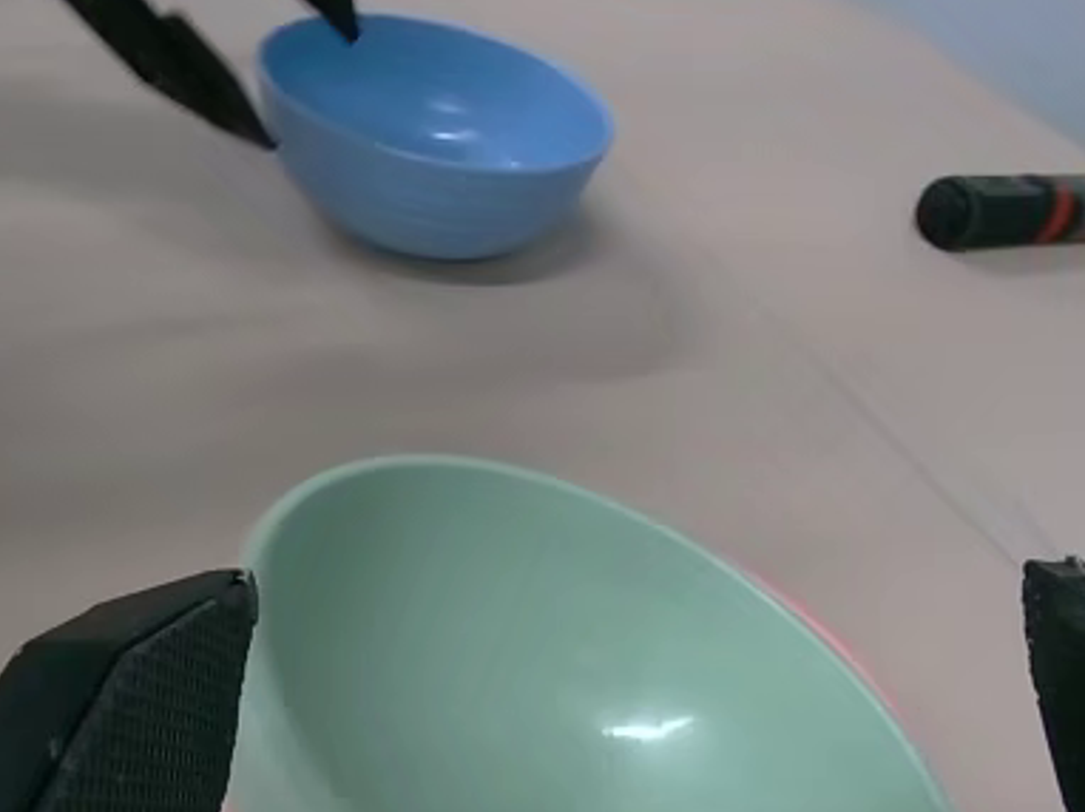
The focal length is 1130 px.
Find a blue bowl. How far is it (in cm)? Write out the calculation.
Location: (464, 183)
Edge pixels: (261, 85), (581, 191)
Apparent span = sqrt((581 - 261)^2 + (191 - 85)^2) = 337 px
Real span: about 11.3 cm
Distance from the camera = focal length * real span / apparent span = 1130 * 11.3 / 337 = 37.9 cm
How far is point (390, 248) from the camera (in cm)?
38.6
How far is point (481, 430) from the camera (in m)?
0.348
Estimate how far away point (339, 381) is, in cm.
34.7
